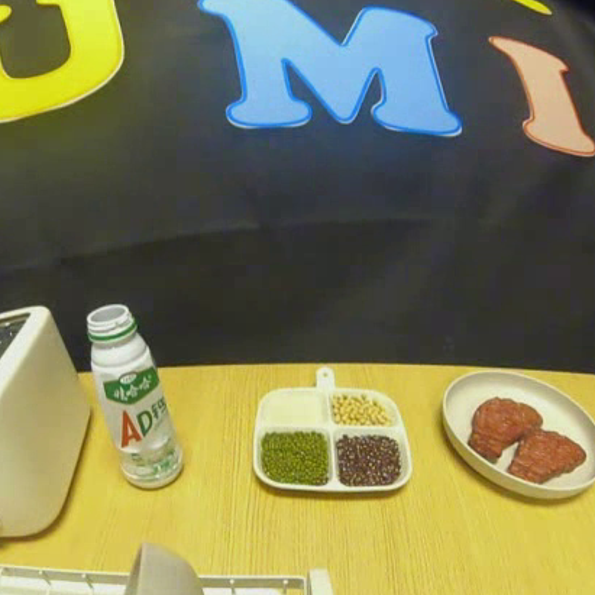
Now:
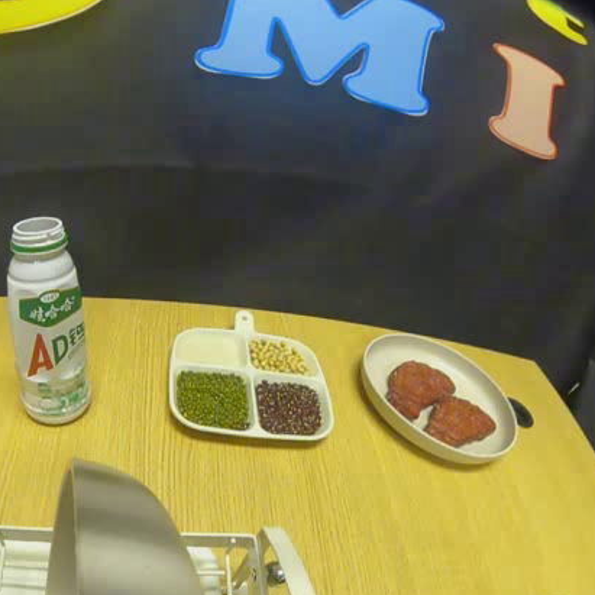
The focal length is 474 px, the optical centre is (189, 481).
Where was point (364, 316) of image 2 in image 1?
[448, 354]
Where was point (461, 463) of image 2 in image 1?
[546, 499]
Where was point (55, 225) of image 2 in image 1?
[123, 312]
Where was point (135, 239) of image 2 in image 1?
[216, 305]
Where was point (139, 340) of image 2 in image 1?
[228, 405]
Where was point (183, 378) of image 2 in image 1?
[266, 439]
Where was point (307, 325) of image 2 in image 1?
[389, 373]
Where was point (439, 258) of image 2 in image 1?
[516, 284]
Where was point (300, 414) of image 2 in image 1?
[379, 465]
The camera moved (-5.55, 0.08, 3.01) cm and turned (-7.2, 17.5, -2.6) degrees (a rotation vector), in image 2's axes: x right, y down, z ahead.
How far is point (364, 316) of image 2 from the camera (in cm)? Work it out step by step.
In image 1: (448, 354)
Lens distortion: too large to triangulate
Estimated depth ≈ 73.1 cm
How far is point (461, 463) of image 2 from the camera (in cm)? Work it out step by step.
In image 1: (546, 499)
Lens distortion: too large to triangulate
Estimated depth ≈ 44.3 cm
